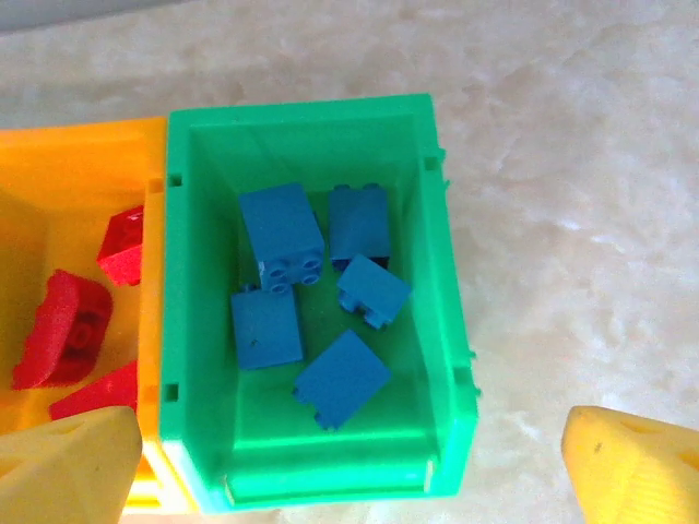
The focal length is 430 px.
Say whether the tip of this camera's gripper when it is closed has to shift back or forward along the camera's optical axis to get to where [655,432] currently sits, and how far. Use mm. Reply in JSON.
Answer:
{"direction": "back", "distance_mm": 17}

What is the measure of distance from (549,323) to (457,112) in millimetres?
144

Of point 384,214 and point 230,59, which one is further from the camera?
point 230,59

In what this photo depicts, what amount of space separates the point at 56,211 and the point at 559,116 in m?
0.320

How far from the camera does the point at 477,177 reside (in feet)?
0.877

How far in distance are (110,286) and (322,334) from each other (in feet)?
0.431

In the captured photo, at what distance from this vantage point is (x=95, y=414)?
0.276 ft

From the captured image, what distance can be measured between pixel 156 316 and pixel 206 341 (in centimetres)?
2.6

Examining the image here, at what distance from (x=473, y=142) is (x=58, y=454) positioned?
0.863ft

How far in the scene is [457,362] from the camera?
0.166 m

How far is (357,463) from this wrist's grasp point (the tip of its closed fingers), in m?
0.109

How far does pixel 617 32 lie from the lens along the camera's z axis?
287 mm

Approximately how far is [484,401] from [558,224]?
115 millimetres

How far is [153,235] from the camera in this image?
0.182 meters

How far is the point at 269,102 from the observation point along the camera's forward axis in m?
0.284

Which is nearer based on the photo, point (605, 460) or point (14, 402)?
point (605, 460)

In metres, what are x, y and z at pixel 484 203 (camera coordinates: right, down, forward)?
(0.083, -0.039, 0.263)

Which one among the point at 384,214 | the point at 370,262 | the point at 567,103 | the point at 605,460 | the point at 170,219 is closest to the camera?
the point at 605,460

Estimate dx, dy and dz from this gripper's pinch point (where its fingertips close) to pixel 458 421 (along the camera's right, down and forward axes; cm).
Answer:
(4.0, 2.3, 6.9)

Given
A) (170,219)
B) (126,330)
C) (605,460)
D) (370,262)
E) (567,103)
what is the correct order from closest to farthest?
(605,460) < (170,219) < (370,262) < (126,330) < (567,103)

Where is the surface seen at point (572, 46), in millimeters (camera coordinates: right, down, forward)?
(150, -148, 285)

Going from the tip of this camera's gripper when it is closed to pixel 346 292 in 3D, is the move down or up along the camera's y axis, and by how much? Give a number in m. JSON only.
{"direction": "up", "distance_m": 0.023}

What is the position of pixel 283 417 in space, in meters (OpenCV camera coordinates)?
(-0.036, 0.082, 0.234)

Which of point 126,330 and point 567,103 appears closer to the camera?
point 126,330

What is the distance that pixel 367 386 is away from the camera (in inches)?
8.17

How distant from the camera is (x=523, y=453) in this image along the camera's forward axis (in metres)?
0.231

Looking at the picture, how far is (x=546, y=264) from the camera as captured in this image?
25.3 cm
